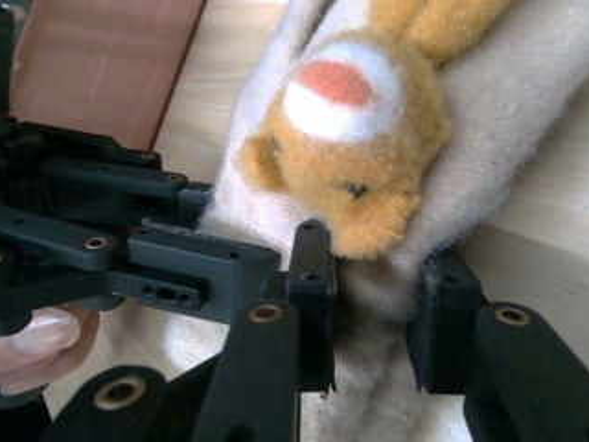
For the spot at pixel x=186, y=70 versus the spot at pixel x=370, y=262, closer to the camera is the spot at pixel x=370, y=262.
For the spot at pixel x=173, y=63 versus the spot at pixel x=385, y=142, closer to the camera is the spot at pixel x=385, y=142.
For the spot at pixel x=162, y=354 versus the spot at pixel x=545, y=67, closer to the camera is the spot at pixel x=545, y=67.
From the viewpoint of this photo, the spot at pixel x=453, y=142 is 8 centimetres away.
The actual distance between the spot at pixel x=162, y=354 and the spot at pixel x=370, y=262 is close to 14 centimetres.
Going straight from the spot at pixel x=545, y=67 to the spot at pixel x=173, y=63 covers 21 centimetres.
